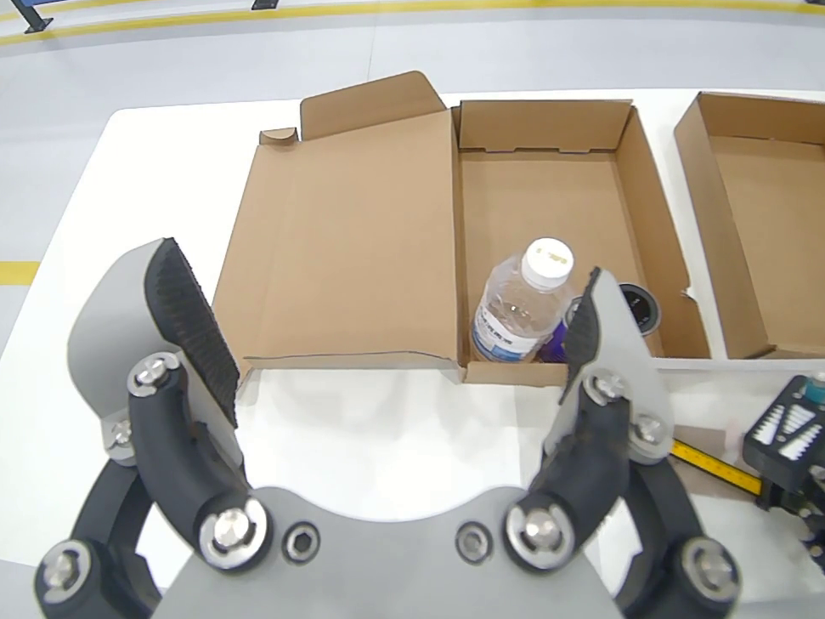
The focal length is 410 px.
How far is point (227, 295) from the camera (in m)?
0.450
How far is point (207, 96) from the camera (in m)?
1.858
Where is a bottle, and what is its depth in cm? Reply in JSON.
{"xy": [527, 294], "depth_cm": 28.5}
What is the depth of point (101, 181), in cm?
56.2
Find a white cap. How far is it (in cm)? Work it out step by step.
Position in the image: (550, 260)
Opposite edges: (537, 288), (556, 239)
Apparent span = sqrt((556 - 537)^2 + (288 - 239)^2) = 53 px
True span: about 3.4 cm
Depth = focal length * true span / apparent span = 410 * 3.4 / 53 = 26.3 cm
